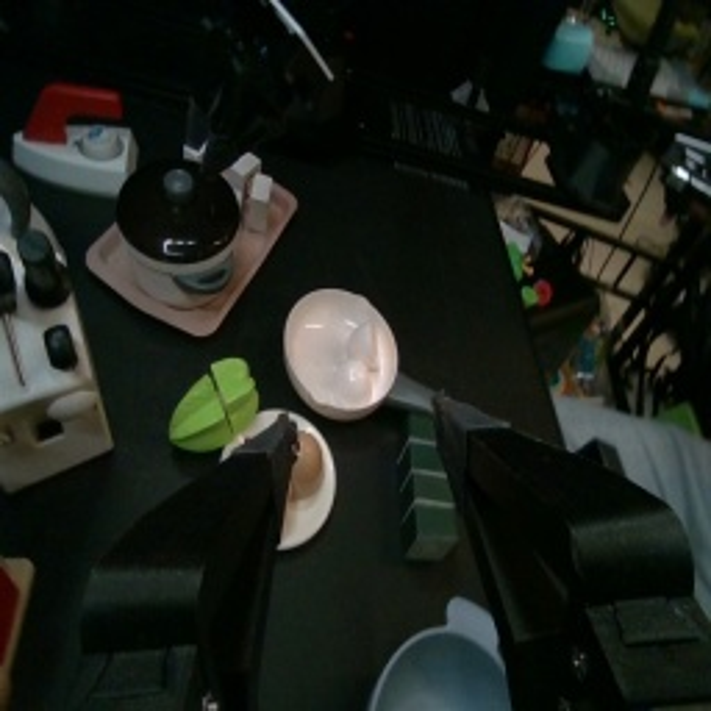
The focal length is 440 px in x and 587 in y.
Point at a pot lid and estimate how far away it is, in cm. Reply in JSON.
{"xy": [168, 212], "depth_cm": 37.9}
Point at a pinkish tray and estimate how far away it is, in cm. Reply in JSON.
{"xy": [106, 256], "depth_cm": 42.3}
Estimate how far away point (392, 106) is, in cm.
74.6
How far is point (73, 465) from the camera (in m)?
0.327
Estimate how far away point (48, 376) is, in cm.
24.8
